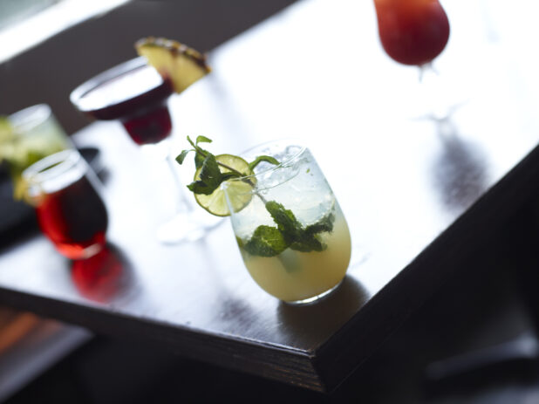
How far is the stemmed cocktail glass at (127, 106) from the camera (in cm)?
108.1
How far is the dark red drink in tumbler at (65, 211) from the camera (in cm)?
110.1
